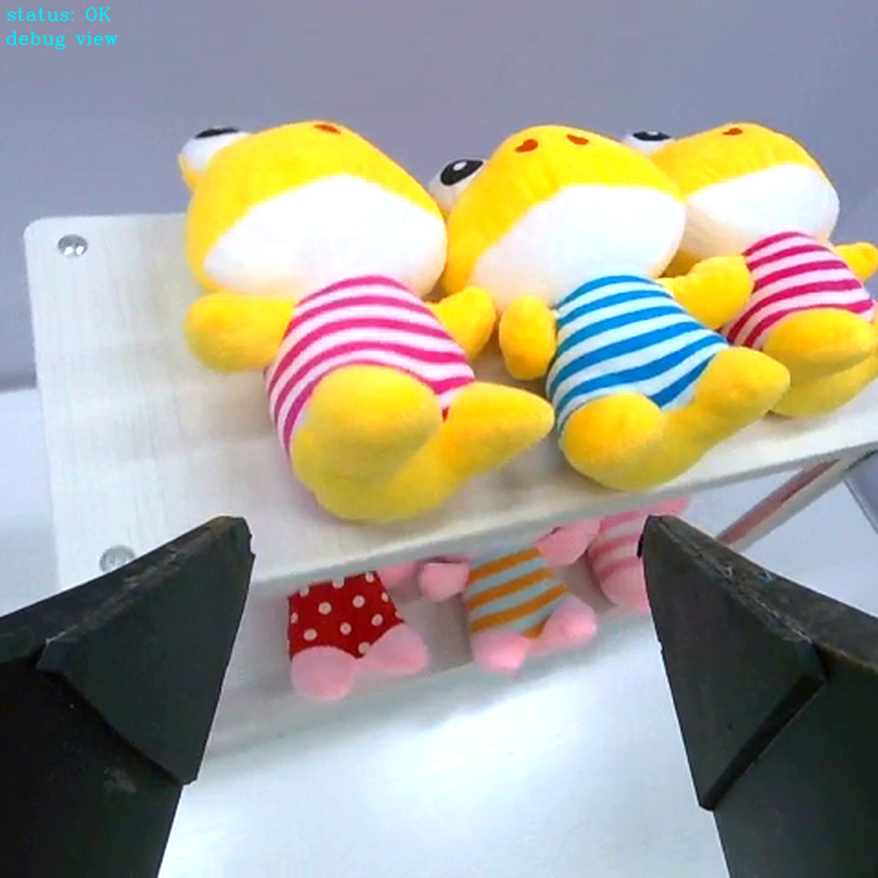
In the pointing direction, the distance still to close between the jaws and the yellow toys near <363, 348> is 10.5 cm.
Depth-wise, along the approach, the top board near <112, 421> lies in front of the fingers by 10.6 cm.
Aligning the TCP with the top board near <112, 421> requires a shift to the left.
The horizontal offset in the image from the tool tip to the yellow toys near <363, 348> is 3.3 cm left.
